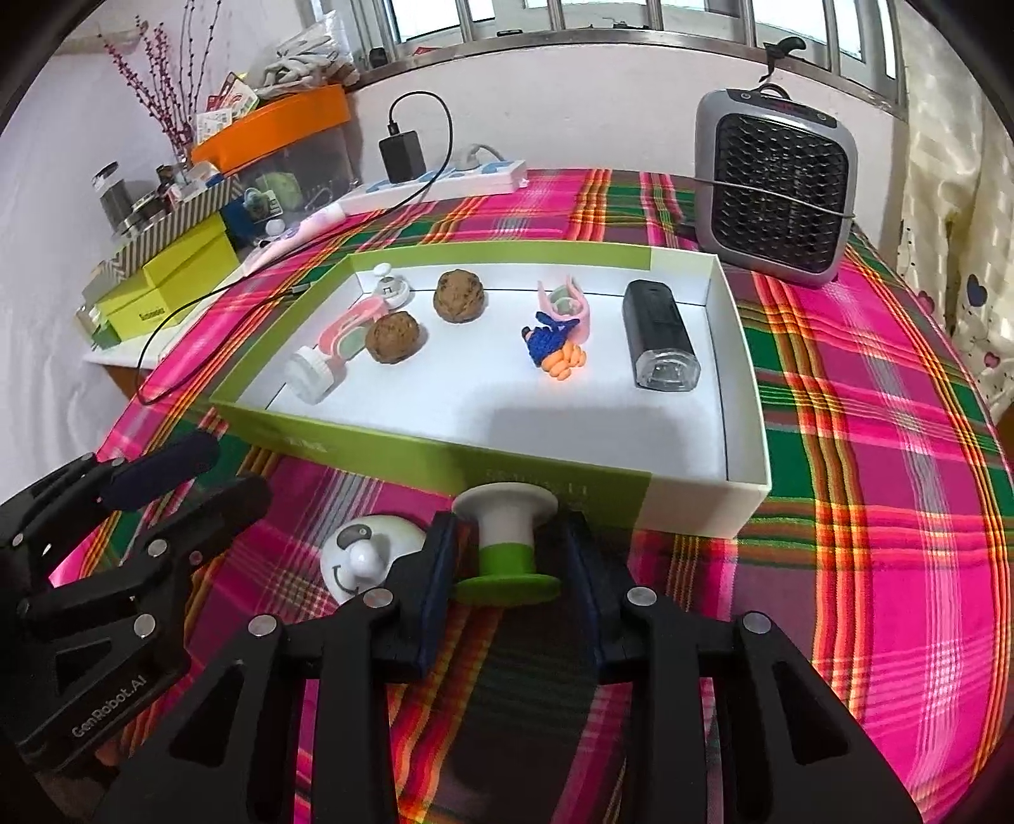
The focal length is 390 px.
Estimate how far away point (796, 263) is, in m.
0.191
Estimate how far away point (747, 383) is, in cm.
12.1
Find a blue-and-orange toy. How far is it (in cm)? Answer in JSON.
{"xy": [551, 350], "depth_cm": 17.2}
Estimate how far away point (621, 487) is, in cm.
10.7
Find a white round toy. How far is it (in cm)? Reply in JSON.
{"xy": [357, 556], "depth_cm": 10.9}
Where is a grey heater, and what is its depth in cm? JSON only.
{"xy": [776, 164], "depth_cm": 15.5}
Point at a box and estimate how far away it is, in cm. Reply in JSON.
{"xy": [466, 413], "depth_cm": 17.4}
